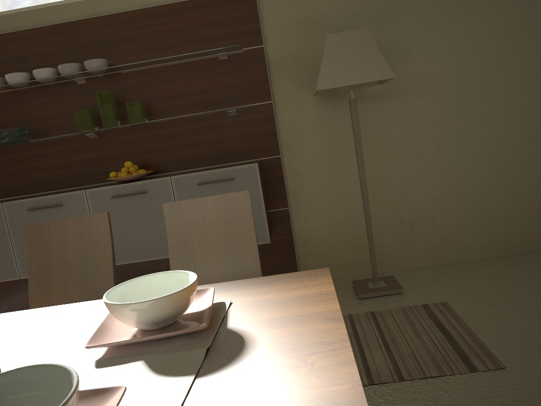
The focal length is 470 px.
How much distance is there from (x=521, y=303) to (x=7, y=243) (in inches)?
136

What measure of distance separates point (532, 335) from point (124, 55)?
3190 millimetres

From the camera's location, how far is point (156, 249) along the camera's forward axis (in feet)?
10.9

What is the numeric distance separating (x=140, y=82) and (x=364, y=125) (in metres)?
1.70

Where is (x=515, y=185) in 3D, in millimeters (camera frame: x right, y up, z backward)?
(1852, 130, -3543)

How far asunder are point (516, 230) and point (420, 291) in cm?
102

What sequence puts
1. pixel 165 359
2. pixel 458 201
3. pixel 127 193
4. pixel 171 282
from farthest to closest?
pixel 458 201 > pixel 127 193 > pixel 171 282 > pixel 165 359

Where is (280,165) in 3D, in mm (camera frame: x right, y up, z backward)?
(74, 286, -3550)

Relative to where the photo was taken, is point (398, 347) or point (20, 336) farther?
point (398, 347)

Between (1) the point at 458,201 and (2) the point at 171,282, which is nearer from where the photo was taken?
(2) the point at 171,282

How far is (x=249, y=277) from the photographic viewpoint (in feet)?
6.01

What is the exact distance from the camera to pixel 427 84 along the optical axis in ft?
11.3

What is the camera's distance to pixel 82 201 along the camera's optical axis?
3.30m

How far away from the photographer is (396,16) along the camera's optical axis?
339 centimetres

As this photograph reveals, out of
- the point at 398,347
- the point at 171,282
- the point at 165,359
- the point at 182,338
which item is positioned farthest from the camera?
the point at 398,347

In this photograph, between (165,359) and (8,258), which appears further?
(8,258)

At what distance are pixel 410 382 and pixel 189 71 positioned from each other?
2.55 m

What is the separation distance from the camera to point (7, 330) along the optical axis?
1.35 meters

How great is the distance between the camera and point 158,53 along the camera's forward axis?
11.3 ft

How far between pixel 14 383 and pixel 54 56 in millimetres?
3256

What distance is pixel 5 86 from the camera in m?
3.31

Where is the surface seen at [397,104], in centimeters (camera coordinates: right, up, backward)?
(95, 73, -349)

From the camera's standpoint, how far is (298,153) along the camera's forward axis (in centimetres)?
357
